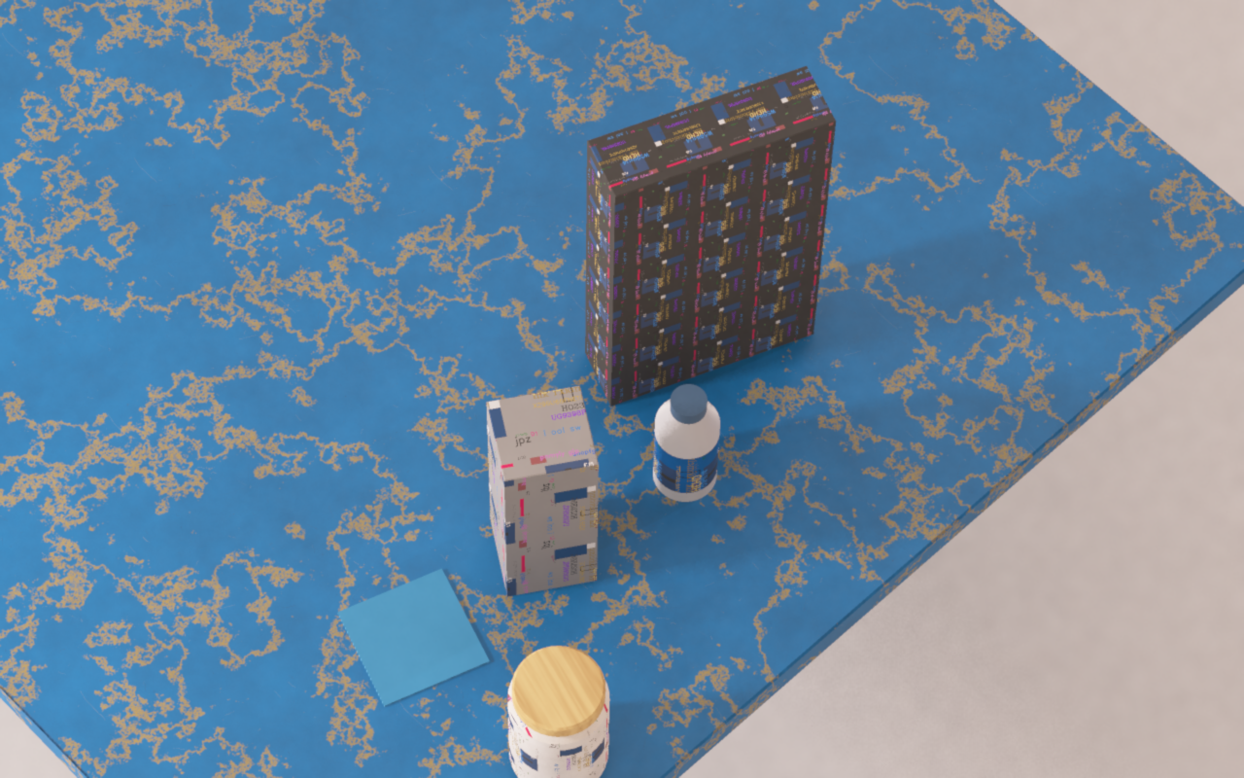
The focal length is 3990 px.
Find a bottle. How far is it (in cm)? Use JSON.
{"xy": [686, 444], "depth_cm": 324.2}
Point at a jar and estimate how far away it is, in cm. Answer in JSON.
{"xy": [558, 716], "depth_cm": 308.4}
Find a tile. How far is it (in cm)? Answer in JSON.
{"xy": [413, 637], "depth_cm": 325.1}
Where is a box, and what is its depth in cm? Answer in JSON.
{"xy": [543, 490], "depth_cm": 312.9}
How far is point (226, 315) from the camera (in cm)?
340.4
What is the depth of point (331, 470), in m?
3.330
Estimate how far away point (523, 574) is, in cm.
324.4
